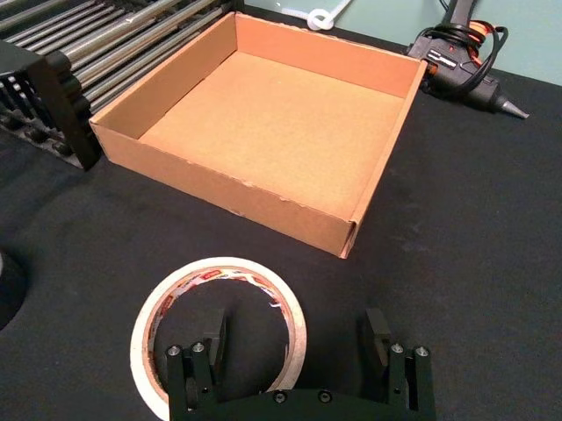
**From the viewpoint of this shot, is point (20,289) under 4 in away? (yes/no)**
no

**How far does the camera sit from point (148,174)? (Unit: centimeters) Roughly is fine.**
26 cm

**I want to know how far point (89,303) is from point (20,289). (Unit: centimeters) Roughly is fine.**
4 cm

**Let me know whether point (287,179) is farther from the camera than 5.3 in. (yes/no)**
yes

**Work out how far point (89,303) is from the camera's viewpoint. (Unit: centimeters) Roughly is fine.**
20 cm

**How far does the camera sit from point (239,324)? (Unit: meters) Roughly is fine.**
0.20 m

